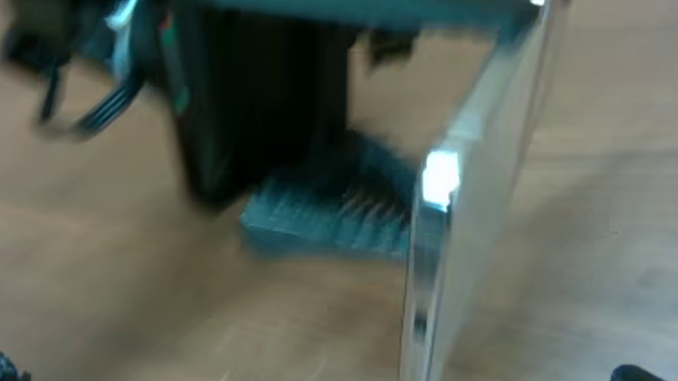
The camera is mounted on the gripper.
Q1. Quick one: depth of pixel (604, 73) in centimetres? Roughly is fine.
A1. Approximately 37 centimetres.

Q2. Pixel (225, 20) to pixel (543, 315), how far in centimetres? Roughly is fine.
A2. Approximately 21 centimetres.

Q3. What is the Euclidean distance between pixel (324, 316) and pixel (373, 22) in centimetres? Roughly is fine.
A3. Approximately 21 centimetres.

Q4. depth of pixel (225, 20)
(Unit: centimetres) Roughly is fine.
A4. Approximately 16 centimetres.

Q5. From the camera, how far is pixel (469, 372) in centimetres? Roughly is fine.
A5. Approximately 27 centimetres.

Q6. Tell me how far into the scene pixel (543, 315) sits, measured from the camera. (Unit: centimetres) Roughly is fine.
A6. Approximately 28 centimetres.

